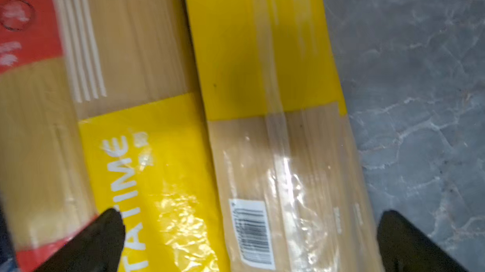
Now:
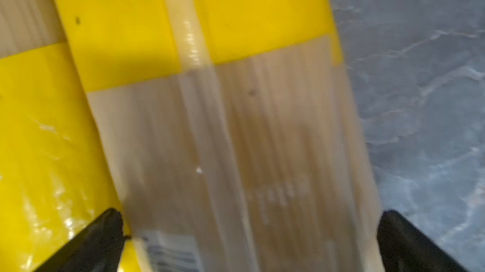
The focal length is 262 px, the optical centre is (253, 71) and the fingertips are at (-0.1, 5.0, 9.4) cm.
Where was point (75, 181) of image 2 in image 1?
[191, 171]
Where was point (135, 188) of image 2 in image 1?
[229, 173]
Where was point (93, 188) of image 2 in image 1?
[200, 176]
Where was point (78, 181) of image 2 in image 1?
[192, 171]
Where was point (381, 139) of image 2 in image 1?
[373, 165]
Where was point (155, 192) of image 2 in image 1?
[242, 176]
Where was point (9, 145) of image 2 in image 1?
[160, 146]
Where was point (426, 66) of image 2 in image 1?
[401, 119]
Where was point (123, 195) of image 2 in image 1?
[221, 178]
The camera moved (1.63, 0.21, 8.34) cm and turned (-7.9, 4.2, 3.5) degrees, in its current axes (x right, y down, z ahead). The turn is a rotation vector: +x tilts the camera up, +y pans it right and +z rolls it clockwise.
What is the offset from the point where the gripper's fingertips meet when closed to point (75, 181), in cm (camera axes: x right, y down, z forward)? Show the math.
In image 1: (191, 171)
Lens distortion: small
With the camera's turn undone = (191, 171) rotated by (7.9, -4.2, -3.5) degrees = (178, 137)
Disparity in x = 178 - 75 = 103 px
Pixels from centre = 178 - 253 = -75 px
Depth = (focal length * move right - pixels from centre * move ahead) / disparity = (262 * 1.63 - (-75) * 8.34) / 103 = (427.06 - (-625.5)) / 103 = 1052.56 / 103 = 10.2 cm
Right of the camera: about -6.9 cm
Down from the camera: about 4.0 cm
From the fingertips = (right, down, depth) - fingertips = (-6.9, 4.0, 10.2) - (-0.1, 5.0, 9.4) = (-6.8, -1.0, 0.8) cm
Between the fingers? no
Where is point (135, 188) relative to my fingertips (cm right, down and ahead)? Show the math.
In image 1: (229, 173)
Lens distortion: small
With the camera's turn undone = (229, 173) rotated by (7.9, -4.2, -3.5) degrees = (216, 136)
Disparity in x = 216 - 135 = 81 px
Pixels from centre = 216 - 253 = -37 px
Depth = (focal length * move right - pixels from centre * move ahead) / disparity = (262 * 1.63 - (-37) * 8.34) / 81 = (427.06 - (-308.58)) / 81 = 735.64 / 81 = 9.1 cm
Right of the camera: about -4.1 cm
Down from the camera: about 3.8 cm
From the fingertips = (right, down, depth) - fingertips = (-4.1, 3.8, 9.1) - (-0.1, 5.0, 9.4) = (-4.0, -1.2, -0.3) cm
Between the fingers? maybe
